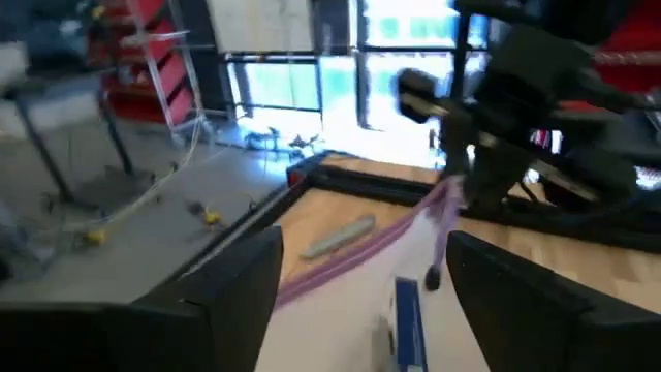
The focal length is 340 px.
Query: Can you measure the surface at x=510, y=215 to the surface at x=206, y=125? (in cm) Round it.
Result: 363 cm
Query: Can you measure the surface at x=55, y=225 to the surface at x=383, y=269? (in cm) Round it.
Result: 267 cm
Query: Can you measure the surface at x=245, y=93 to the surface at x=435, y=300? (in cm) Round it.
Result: 344 cm
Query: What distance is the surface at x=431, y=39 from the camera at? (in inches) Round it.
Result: 105 in
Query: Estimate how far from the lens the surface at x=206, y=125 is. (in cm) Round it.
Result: 370 cm
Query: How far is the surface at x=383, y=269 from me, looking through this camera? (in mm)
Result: 517 mm
